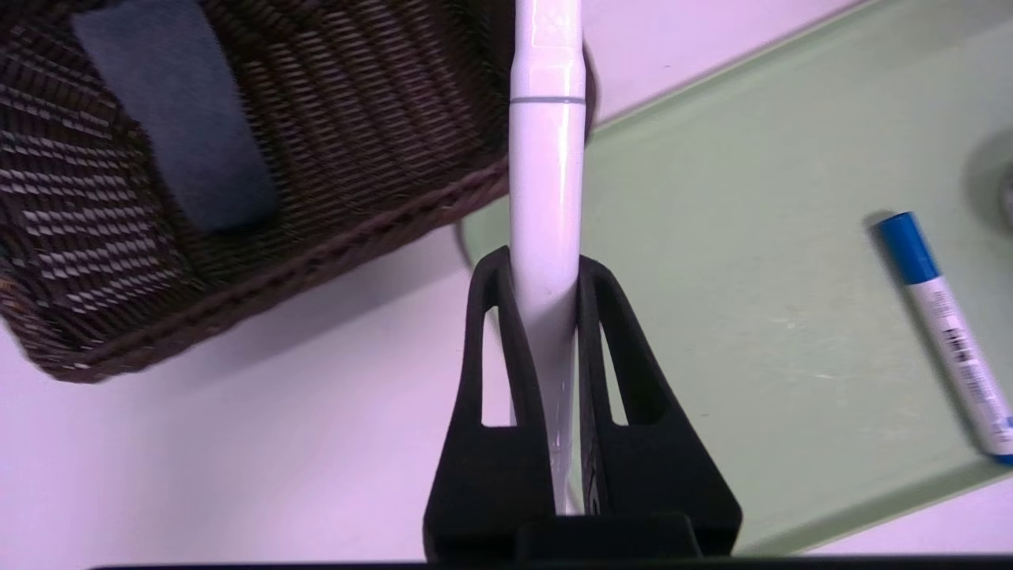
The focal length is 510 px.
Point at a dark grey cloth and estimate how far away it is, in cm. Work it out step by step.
Position in the image: (149, 42)
Endpoints: (146, 131), (233, 79)
Apparent size = sqrt((233 - 146)^2 + (131 - 79)^2) = 101 px
Real size ≈ 5.2 cm
Distance = focal length * real size / apparent size = 510 * 5.2 / 101 = 26.3 cm
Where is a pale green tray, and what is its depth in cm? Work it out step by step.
Position in the image: (852, 127)
Endpoints: (770, 51), (936, 499)
Apparent size = sqrt((936 - 770)^2 + (499 - 51)^2) = 478 px
Real size ≈ 27.3 cm
Distance = focal length * real size / apparent size = 510 * 27.3 / 478 = 29.1 cm
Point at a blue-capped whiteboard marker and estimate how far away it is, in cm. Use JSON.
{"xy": [979, 389], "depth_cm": 27.5}
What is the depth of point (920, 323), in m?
0.288
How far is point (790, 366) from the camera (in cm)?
29.6
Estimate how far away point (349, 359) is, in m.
0.330
